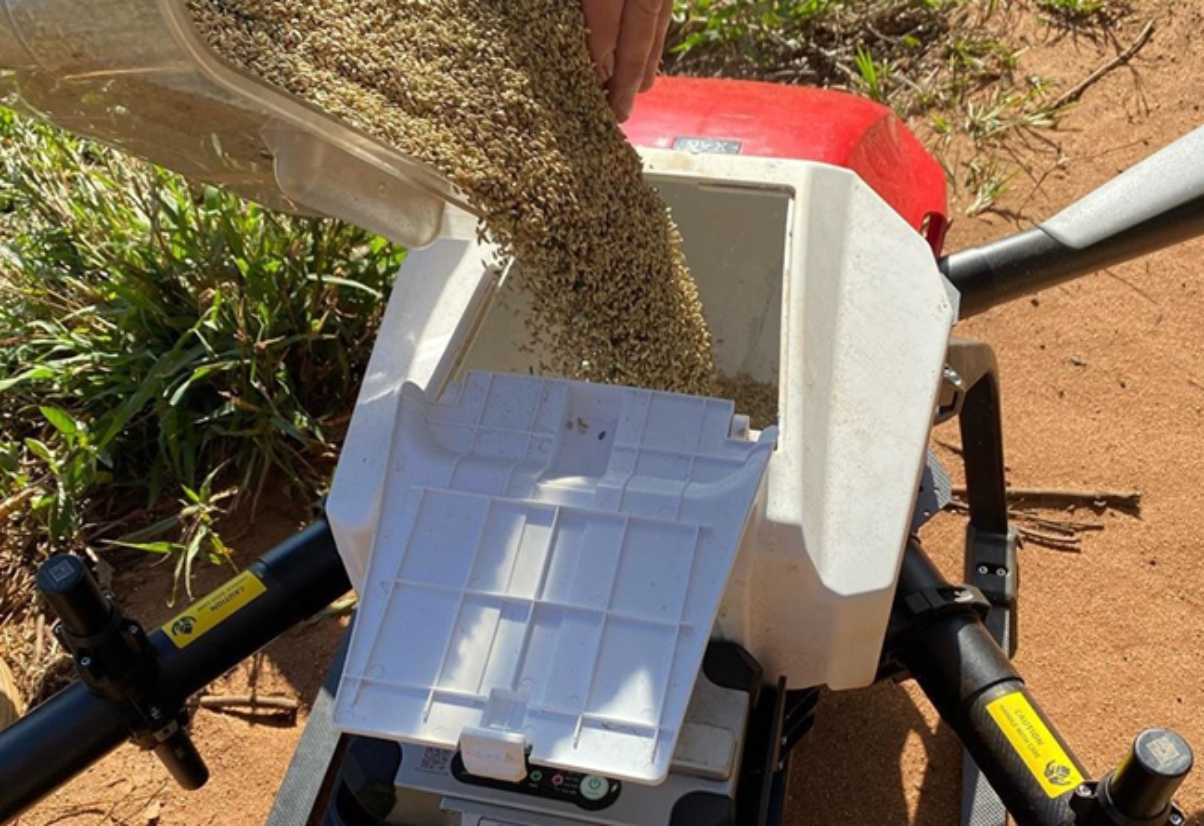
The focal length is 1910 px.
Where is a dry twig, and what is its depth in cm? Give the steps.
Pixel: (1106, 67)
Edge pixels: (1052, 108), (1152, 30)
Apparent size = √((1152 − 1052)² + (108 − 30)²) = 127 px
Actual size ≈ 13.7 cm
Depth = focal length × actual size / apparent size = 1910 × 13.7 / 127 = 206.0 cm
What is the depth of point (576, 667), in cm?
96.9
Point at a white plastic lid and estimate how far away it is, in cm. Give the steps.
Pixel: (546, 574)
Edge pixels: (416, 741), (683, 396)
Apparent size = √((683 − 416)² + (741 − 396)²) = 436 px
Actual size ≈ 22.8 cm
Depth = focal length × actual size / apparent size = 1910 × 22.8 / 436 = 99.9 cm
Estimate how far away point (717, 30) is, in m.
2.135
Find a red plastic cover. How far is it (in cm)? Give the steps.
Pixel: (798, 134)
Edge pixels: (642, 97), (943, 175)
Apparent size = √((943 − 642)² + (175 − 97)²) = 311 px
Actual size ≈ 22.3 cm
Depth = focal length × actual size / apparent size = 1910 × 22.3 / 311 = 137.0 cm
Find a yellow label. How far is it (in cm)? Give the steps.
Pixel: (1034, 743)
Edge pixels: (1000, 698), (1069, 789)
Apparent size = √((1069 − 1000)² + (789 − 698)²) = 114 px
Actual size ≈ 6.4 cm
Depth = focal length × actual size / apparent size = 1910 × 6.4 / 114 = 107.2 cm
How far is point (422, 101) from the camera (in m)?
1.078
